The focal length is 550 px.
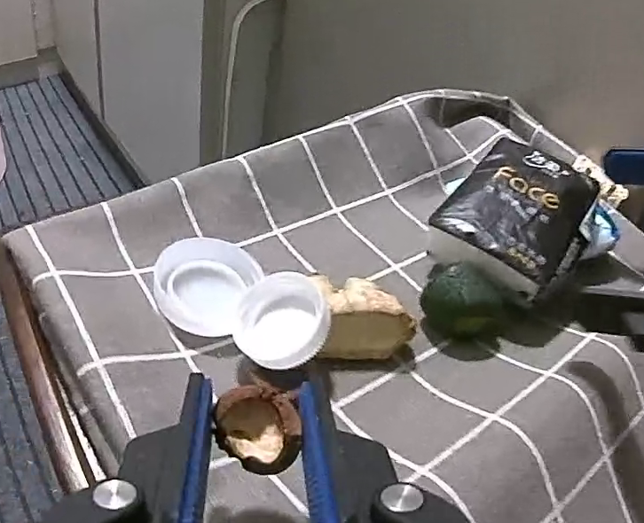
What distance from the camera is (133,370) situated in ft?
0.516

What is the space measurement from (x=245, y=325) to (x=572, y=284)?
0.151m

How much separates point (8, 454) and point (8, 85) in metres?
1.064

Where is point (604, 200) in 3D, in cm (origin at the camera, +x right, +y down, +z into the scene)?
(17.3, -3.6, 29.9)

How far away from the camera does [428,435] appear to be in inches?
6.31

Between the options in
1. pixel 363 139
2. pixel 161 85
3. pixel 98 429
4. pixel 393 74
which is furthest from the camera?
pixel 161 85

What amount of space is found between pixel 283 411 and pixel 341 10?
1.430ft

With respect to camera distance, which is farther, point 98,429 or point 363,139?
point 363,139

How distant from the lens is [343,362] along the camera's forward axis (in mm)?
189

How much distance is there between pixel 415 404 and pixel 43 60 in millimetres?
1427

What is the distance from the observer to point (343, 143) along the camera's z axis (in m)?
0.264

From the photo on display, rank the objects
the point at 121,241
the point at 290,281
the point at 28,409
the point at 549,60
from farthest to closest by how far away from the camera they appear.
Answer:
the point at 28,409 → the point at 549,60 → the point at 121,241 → the point at 290,281

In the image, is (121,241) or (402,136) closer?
(121,241)

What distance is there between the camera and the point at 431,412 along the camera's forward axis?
0.563 feet

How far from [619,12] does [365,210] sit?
202 mm

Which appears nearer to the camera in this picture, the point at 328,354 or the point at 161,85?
the point at 328,354

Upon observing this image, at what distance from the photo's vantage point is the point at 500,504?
139mm

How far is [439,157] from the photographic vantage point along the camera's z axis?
282 millimetres

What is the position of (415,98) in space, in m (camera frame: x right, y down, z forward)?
(0.052, -0.087, 0.281)

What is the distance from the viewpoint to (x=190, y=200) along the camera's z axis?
22.2 centimetres

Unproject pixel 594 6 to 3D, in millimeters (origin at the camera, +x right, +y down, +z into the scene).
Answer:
(171, -152, 276)

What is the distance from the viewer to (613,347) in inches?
7.45

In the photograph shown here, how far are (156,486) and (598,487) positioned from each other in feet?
0.496
